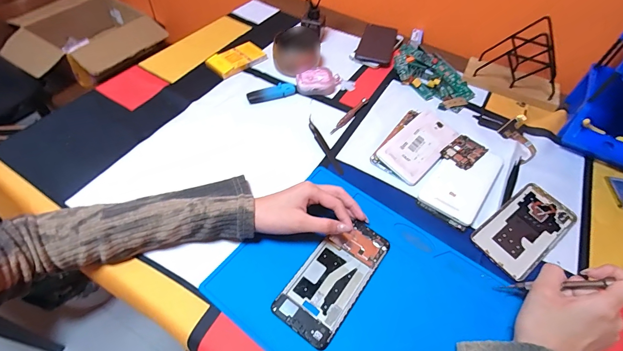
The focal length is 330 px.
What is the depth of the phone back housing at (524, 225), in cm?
43.9
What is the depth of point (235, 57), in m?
0.616
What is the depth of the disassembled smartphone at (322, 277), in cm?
37.8
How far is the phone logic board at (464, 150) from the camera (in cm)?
50.5
